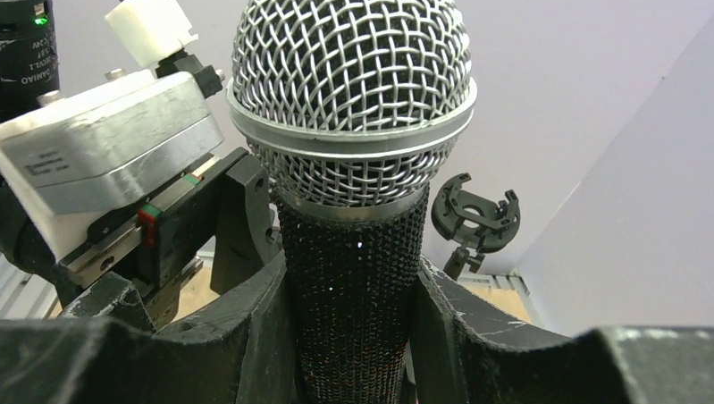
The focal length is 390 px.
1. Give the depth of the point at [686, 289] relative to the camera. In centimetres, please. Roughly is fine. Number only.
45
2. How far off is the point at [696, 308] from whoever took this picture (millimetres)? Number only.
441
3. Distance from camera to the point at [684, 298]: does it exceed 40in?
nope
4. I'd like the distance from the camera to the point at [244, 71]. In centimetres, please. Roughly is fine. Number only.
7
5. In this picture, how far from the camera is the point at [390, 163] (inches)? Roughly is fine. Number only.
3
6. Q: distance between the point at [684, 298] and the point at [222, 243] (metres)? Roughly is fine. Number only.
0.53
